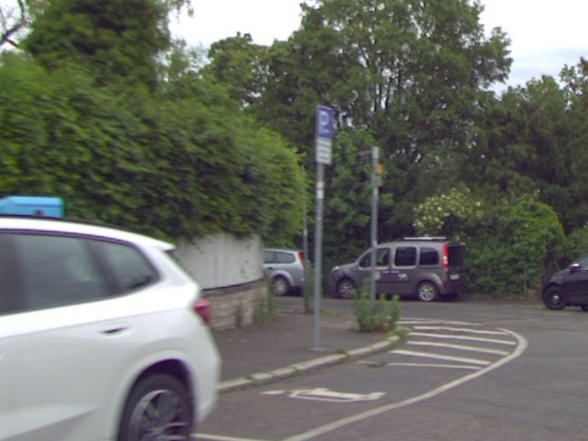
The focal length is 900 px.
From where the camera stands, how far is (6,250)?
16.0 ft

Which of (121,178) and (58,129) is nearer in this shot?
(58,129)

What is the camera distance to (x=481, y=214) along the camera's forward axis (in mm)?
27526

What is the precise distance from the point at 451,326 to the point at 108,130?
742cm

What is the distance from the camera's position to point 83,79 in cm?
1103

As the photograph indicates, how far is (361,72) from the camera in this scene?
98.2 feet

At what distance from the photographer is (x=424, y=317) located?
17.9 meters

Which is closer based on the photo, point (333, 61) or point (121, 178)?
point (121, 178)

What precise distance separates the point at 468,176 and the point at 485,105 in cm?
246

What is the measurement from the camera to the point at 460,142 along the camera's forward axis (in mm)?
35840

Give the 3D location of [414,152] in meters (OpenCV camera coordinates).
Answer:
(4.20, -2.26, 31.25)

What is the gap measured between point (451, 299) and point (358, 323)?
939cm

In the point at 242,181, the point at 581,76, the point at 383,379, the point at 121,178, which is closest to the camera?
the point at 383,379

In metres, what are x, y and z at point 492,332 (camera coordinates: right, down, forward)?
(3.24, 1.75, 14.46)

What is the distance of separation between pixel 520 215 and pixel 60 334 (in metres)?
23.2

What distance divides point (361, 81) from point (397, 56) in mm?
4270

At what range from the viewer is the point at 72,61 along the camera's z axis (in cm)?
1092

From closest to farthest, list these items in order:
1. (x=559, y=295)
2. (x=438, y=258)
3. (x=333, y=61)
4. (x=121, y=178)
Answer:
(x=121, y=178) → (x=559, y=295) → (x=438, y=258) → (x=333, y=61)

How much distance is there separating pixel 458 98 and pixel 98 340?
26509mm

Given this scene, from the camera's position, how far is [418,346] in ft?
42.6

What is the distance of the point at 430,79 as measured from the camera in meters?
31.7

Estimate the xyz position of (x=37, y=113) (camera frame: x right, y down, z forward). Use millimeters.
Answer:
(-2762, -1119, 10064)
